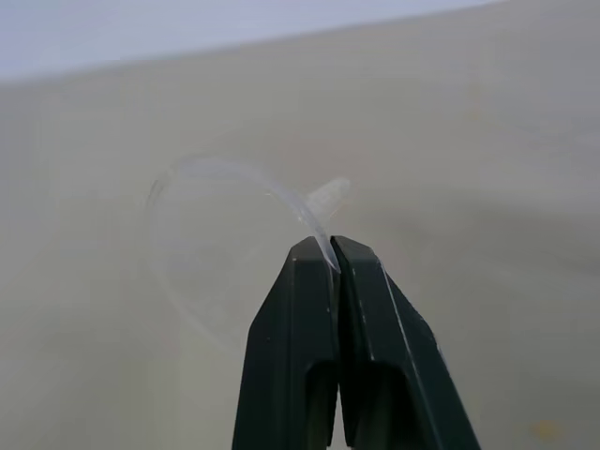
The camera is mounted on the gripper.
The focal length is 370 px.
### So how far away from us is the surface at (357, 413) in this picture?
65 millimeters

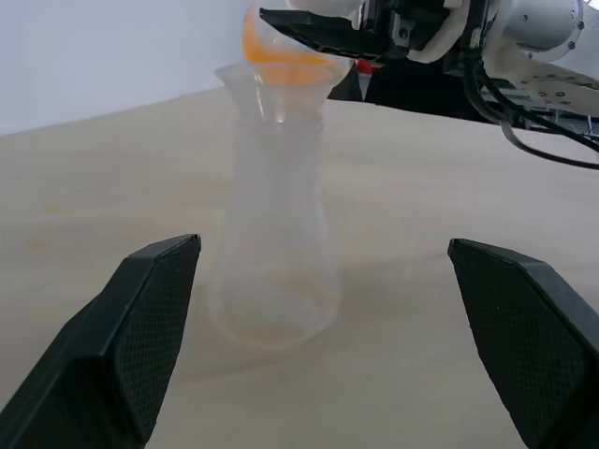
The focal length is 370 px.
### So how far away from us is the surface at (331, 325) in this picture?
238 millimeters

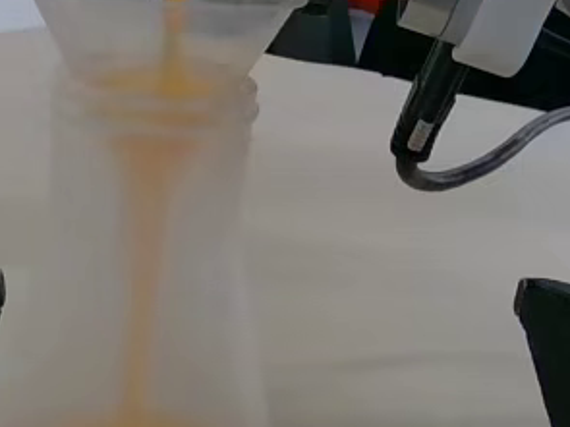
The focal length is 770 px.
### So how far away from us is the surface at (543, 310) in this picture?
100 millimeters

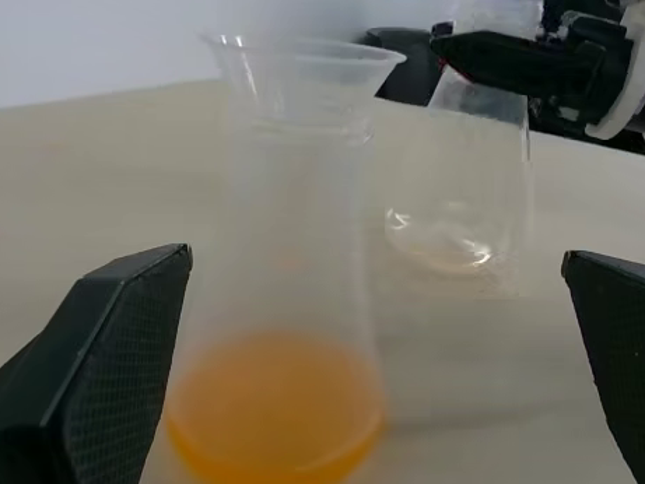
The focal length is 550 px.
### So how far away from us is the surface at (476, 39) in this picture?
282 millimeters

